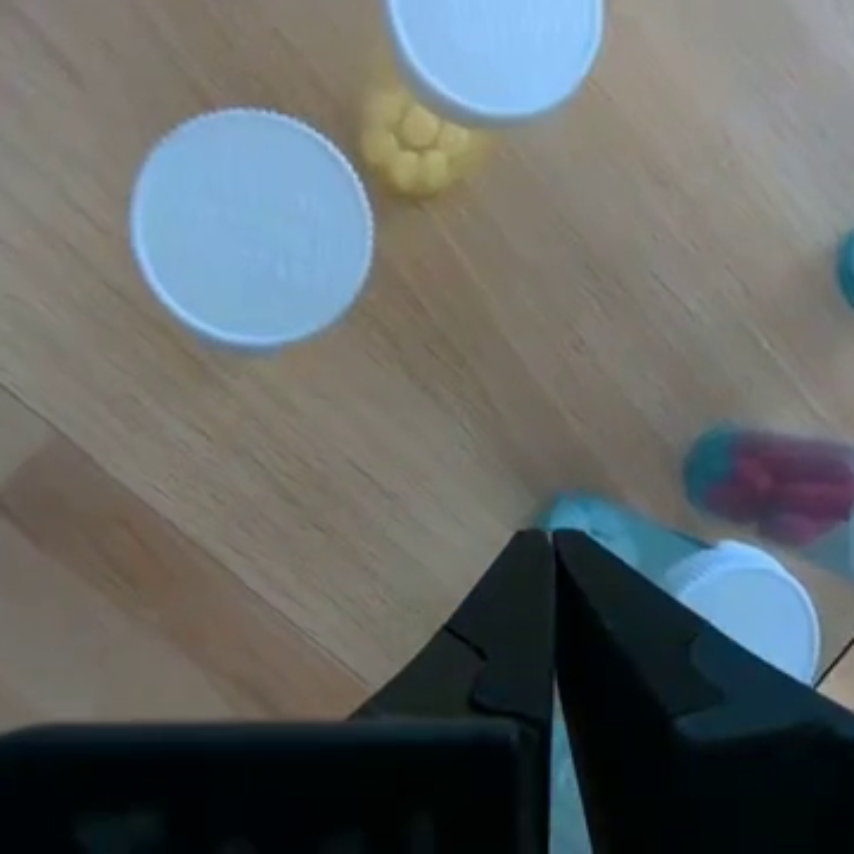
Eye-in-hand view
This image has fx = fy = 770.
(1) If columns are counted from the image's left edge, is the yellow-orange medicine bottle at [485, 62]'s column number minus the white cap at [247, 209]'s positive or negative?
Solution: positive
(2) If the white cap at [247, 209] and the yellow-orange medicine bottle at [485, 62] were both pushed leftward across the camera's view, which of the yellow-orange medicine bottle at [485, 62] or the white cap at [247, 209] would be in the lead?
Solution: the white cap
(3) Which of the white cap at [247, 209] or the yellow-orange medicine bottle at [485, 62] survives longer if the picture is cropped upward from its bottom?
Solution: the yellow-orange medicine bottle
